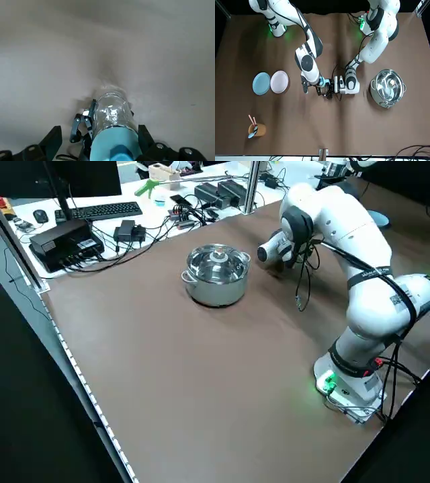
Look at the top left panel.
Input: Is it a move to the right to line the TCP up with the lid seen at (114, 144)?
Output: yes
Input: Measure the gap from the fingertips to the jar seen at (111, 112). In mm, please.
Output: 46 mm
